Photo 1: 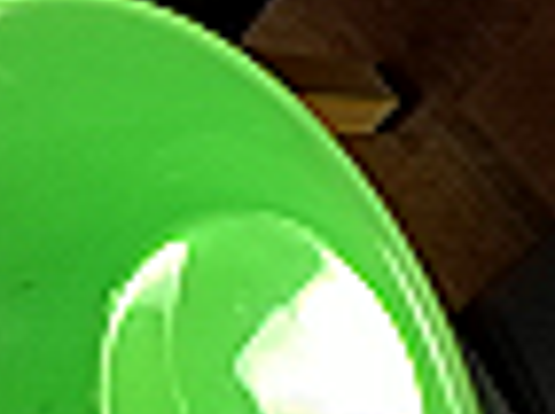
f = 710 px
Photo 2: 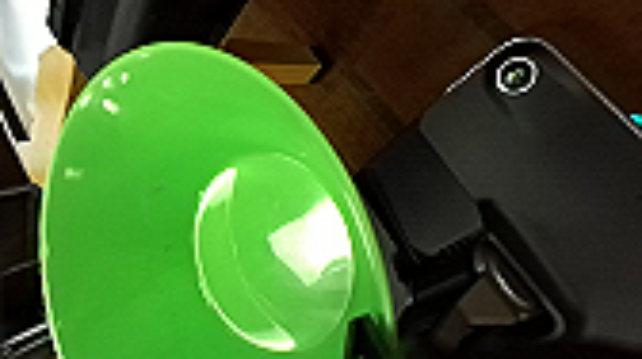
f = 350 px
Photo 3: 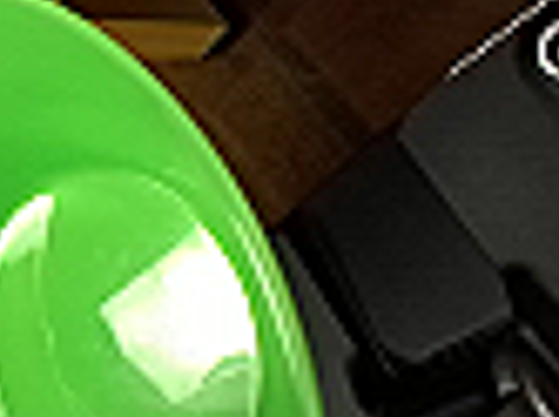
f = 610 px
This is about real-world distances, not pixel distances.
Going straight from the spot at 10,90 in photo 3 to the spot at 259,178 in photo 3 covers 93.1 centimetres.
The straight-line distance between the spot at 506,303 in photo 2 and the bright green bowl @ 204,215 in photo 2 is 47.1 centimetres.
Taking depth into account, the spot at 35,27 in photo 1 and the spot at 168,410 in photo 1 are 10.2 centimetres apart.
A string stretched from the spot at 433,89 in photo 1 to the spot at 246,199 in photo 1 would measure 94.9 centimetres.
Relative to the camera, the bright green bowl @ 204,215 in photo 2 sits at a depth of 19.9 centimetres.
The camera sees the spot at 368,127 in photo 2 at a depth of 101.2 centimetres.
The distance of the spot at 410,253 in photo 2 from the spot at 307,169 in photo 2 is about 59.9 centimetres.
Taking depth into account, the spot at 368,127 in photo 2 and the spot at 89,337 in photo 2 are 91.1 centimetres apart.
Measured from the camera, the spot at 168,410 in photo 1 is 19.4 centimetres away.
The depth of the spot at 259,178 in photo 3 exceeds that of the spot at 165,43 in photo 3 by 16.7 centimetres.
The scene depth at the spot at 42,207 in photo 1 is 18.5 centimetres.
